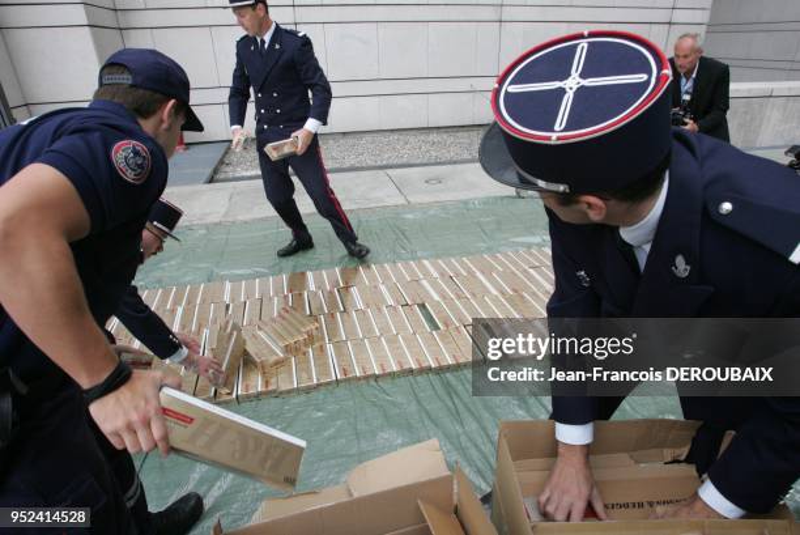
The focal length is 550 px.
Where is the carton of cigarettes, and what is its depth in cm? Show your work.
Position in the image: (230, 440)
Edges: (162, 410), (298, 470)
Size in pixels = √((298 - 162)² + (470 - 410)²) = 149 px
Physical size ≈ 25.2 cm
Distance from the camera = focal length × physical size / size in pixels = 550 × 25.2 / 149 = 93.0 cm
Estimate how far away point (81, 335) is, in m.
0.849
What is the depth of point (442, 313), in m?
2.367
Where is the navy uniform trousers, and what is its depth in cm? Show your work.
Position in the image: (311, 185)
Edges: (258, 135), (345, 241)
Size in pixels = √((345 - 258)² + (241 - 135)²) = 137 px
Physical size ≈ 73.7 cm
Distance from the camera = focal length × physical size / size in pixels = 550 × 73.7 / 137 = 295.9 cm
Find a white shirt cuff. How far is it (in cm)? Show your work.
Position in the image: (719, 501)
Edges: (701, 487), (740, 517)
Size in pixels = √((740 - 701)² + (517 - 487)²) = 49 px
Physical size ≈ 8.8 cm
Distance from the camera = focal length × physical size / size in pixels = 550 × 8.8 / 49 = 98.8 cm
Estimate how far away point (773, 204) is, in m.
0.841
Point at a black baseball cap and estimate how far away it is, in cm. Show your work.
Position in the image: (153, 77)
Edges: (113, 54), (203, 127)
Size in pixels = √((203 - 113)² + (127 - 54)²) = 116 px
Physical size ≈ 23.2 cm
Distance from the camera = focal length × physical size / size in pixels = 550 × 23.2 / 116 = 110.0 cm
